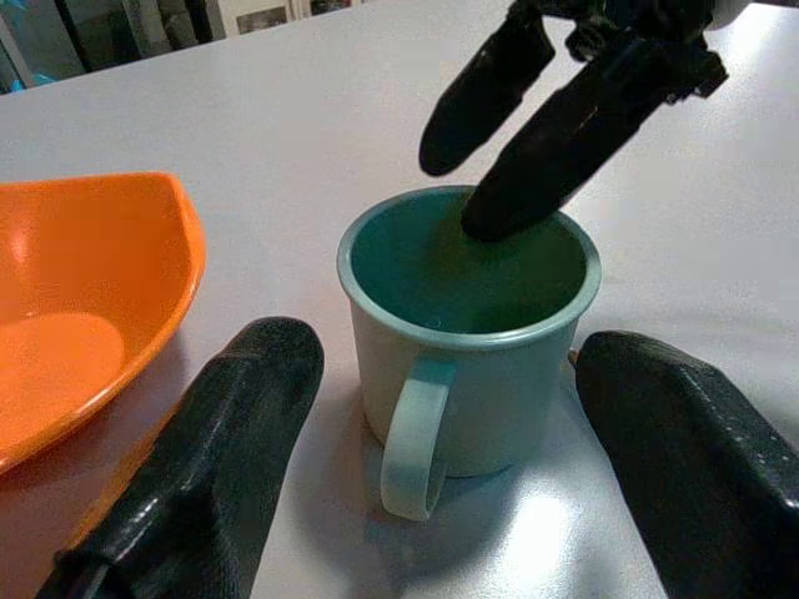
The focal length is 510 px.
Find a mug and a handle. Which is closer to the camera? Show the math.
Mug: at (465, 323), depth ≈ 21.7 cm
Handle: at (412, 477), depth ≈ 13.1 cm
Depths: 13.1 < 21.7
Answer: handle
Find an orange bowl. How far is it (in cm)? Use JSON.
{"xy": [137, 237], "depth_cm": 24.5}
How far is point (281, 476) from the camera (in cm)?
8.4
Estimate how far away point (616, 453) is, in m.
0.089
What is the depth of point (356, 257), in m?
0.172
